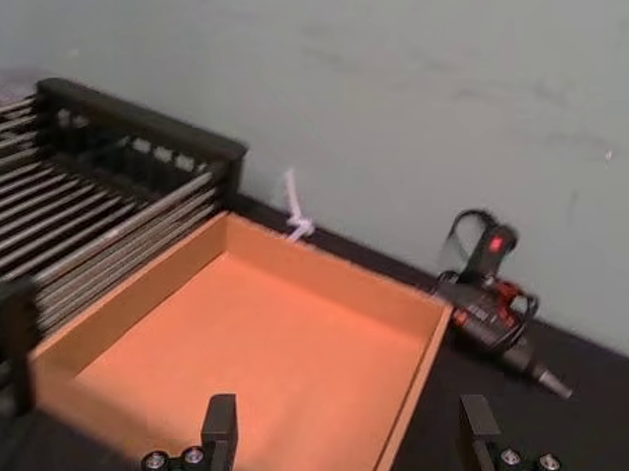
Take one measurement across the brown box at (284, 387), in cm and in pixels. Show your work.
Physical size ≈ 19.9 cm
Opposite edges: (90, 308), (402, 436)
Apparent size = sqrt((402 - 90)^2 + (436 - 308)^2) = 337 px
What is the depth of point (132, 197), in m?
0.498
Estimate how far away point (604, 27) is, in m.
0.376
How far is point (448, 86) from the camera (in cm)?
44.0
